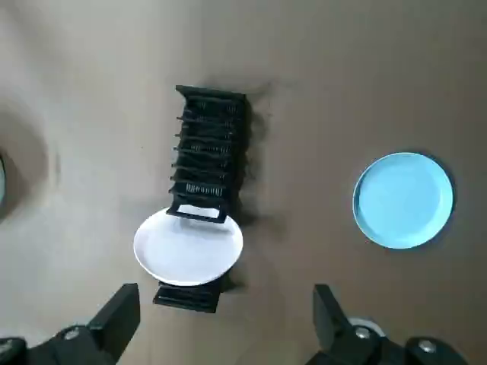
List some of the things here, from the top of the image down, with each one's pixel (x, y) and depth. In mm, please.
black dish rack: [209, 165], 542 mm
light blue plate: [402, 200], 563 mm
white plate: [176, 251], 507 mm

